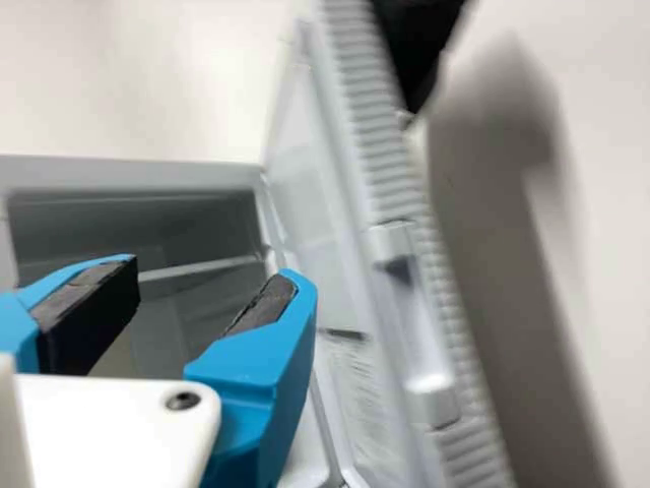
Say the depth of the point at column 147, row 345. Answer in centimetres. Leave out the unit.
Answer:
33.2
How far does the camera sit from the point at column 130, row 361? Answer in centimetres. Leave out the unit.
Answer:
32.5
